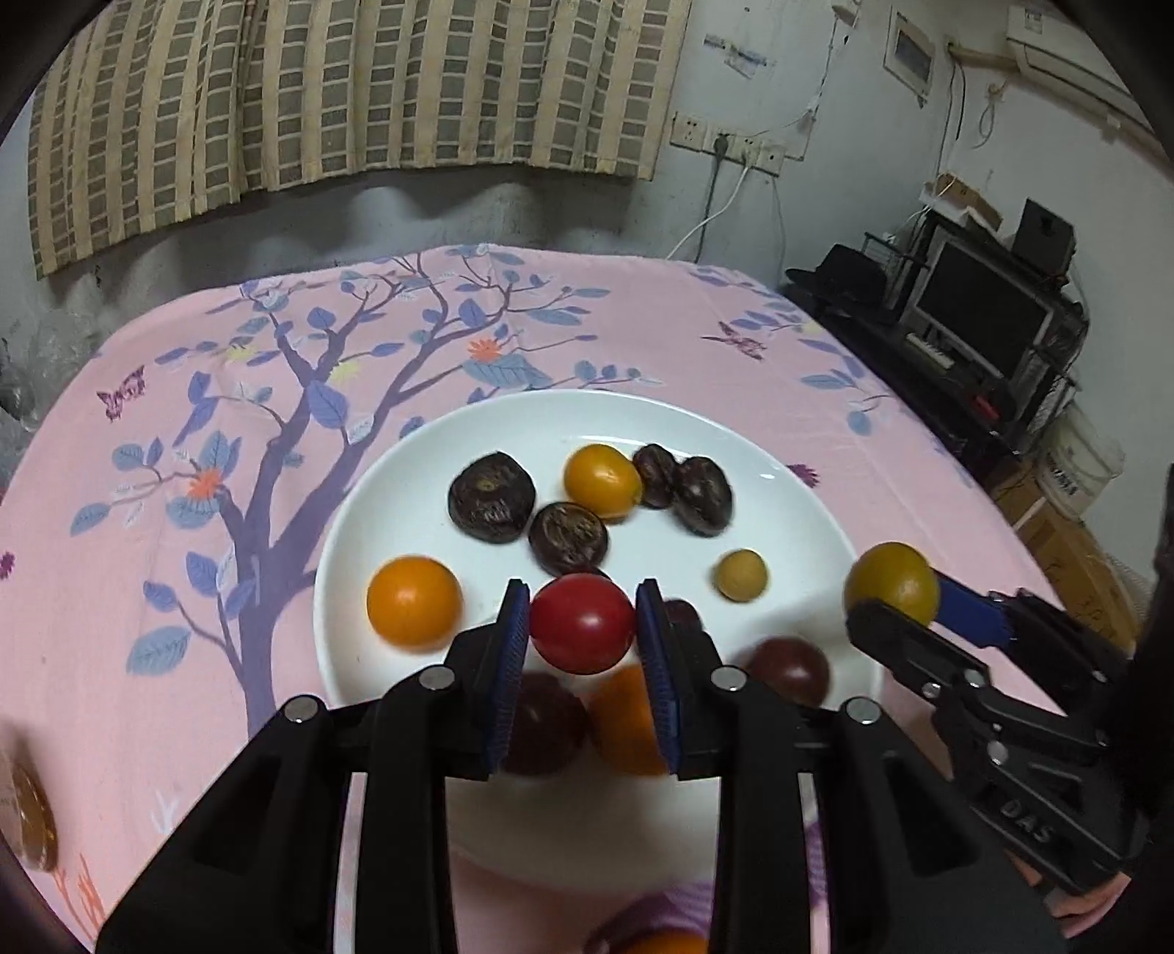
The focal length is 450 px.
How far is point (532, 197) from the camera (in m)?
0.815
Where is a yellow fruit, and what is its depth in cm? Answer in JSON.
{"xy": [894, 574], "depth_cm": 12.0}
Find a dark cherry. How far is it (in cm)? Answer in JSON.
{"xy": [548, 737], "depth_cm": 12.8}
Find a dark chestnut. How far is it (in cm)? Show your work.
Pixel: (491, 494)
Edge pixels: (463, 531), (524, 470)
Size in pixels = √((524 - 463)² + (531 - 470)²) = 86 px
True size ≈ 4.2 cm
Depth = focal length · true size / size in pixels = 450 · 4.2 / 86 = 22.0 cm
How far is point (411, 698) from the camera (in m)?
0.072
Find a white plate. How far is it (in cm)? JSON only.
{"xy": [585, 829], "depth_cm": 12.6}
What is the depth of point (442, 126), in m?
0.585
